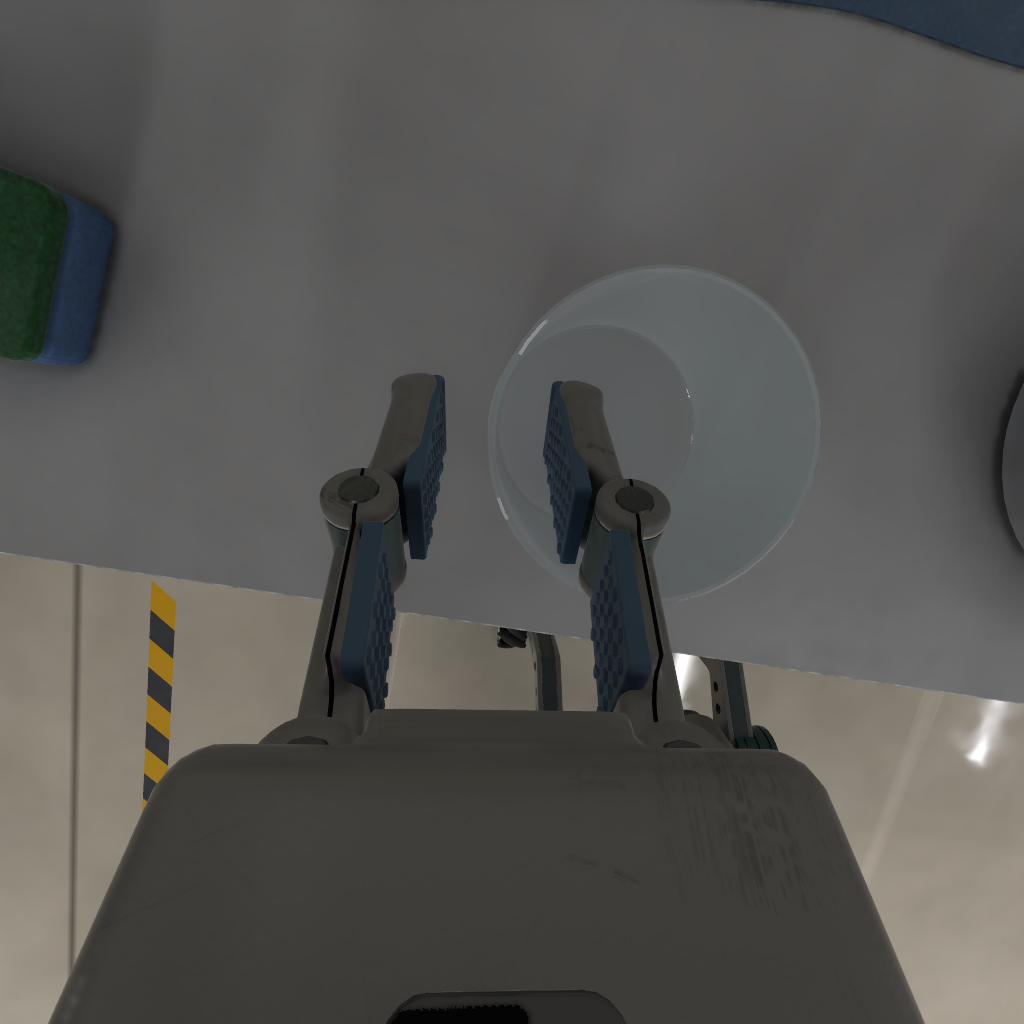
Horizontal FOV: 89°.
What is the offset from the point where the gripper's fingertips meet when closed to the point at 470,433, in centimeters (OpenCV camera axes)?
(-1.5, -2.0, 10.5)

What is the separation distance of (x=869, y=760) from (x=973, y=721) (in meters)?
0.246

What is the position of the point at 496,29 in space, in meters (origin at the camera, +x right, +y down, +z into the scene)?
(-0.006, -0.192, 0.208)

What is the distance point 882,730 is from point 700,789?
1454 millimetres

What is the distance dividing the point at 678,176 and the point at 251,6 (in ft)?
0.593

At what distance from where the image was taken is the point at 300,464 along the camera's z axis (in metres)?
0.240

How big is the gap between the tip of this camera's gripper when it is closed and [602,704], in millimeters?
70

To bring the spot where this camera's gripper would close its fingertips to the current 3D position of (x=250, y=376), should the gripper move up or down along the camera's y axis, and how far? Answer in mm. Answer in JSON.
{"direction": "up", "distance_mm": 43}

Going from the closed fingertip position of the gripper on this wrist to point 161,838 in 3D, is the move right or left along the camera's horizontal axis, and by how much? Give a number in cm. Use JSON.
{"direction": "left", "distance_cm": 2.7}

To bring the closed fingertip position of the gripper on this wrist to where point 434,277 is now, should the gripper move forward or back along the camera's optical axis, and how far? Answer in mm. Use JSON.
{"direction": "forward", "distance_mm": 91}

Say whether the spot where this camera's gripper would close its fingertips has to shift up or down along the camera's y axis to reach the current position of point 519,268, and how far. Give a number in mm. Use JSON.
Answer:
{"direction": "up", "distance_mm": 89}

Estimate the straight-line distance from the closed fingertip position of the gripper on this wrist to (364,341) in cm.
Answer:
12.7

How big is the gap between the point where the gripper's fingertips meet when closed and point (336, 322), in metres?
0.135

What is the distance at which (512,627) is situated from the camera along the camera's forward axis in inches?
10.28

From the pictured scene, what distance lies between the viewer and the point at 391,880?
0.150 ft

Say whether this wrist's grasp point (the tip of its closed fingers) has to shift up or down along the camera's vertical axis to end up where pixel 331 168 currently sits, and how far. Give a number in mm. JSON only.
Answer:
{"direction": "up", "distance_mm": 125}

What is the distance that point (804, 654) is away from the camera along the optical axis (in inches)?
10.70

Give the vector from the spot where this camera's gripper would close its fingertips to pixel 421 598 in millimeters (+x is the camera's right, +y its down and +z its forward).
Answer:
(-40, 59, 120)

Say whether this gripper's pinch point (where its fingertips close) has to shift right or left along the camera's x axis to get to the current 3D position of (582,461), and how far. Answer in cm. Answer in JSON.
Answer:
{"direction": "right", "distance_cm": 1.9}

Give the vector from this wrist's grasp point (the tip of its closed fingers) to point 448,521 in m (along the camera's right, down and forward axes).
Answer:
(-0.026, 0.021, 0.113)
